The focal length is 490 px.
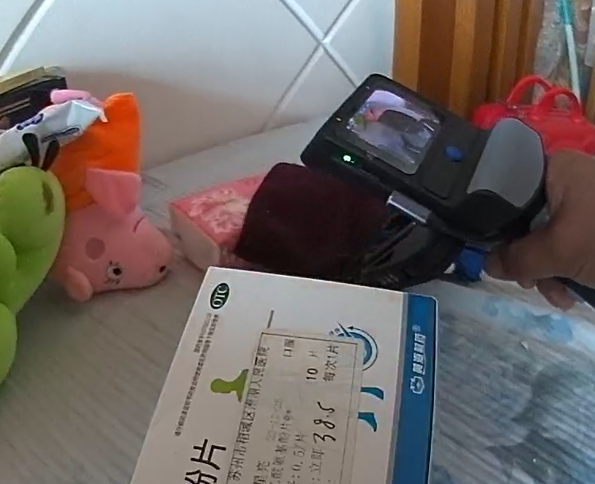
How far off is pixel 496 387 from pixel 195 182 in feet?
1.46

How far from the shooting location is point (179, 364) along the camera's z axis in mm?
126

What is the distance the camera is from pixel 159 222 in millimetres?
536

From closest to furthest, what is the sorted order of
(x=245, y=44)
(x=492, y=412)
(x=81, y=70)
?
1. (x=492, y=412)
2. (x=81, y=70)
3. (x=245, y=44)

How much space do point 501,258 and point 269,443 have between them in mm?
216

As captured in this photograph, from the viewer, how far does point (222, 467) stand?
0.341 feet

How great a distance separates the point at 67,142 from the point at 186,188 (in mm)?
249

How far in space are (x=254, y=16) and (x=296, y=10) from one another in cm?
8.8

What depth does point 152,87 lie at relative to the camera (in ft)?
2.16

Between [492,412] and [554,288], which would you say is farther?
[492,412]

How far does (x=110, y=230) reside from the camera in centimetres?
39.7

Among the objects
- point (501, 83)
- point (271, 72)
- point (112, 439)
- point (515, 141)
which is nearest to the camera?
point (515, 141)

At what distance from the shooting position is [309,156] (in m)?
0.28

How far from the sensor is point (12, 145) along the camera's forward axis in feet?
1.01

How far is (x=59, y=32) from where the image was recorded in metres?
0.53

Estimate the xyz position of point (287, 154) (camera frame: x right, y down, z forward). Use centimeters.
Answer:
(-1.3, -12.9, 71.1)

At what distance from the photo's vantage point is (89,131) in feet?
1.23

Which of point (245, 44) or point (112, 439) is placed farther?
point (245, 44)

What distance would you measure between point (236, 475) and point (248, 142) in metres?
0.69

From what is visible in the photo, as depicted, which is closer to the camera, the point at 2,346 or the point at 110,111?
the point at 2,346

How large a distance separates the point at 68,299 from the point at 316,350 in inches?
14.15

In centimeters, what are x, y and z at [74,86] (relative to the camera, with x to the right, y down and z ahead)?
(-27.9, -22.0, 57.6)

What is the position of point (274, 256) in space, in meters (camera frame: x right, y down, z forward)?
(-0.017, 0.011, 0.381)
